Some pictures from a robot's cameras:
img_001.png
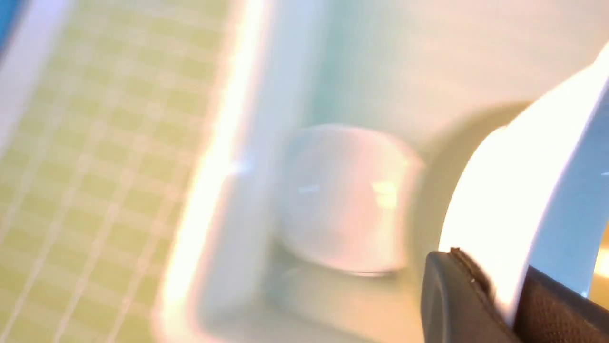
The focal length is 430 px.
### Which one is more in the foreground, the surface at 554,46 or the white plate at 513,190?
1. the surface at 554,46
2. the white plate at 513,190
2

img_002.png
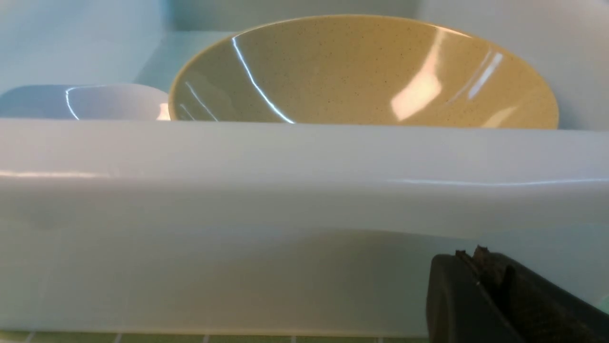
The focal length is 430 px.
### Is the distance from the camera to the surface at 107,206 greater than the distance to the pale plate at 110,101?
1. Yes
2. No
2

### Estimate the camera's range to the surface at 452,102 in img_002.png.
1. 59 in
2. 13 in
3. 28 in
2

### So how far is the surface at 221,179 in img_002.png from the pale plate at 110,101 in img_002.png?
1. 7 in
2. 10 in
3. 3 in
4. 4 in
2

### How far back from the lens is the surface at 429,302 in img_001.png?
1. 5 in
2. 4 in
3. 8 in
2

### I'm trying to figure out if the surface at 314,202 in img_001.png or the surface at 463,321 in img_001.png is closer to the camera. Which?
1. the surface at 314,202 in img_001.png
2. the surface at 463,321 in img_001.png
2

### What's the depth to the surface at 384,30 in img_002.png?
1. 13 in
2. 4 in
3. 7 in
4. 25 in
1

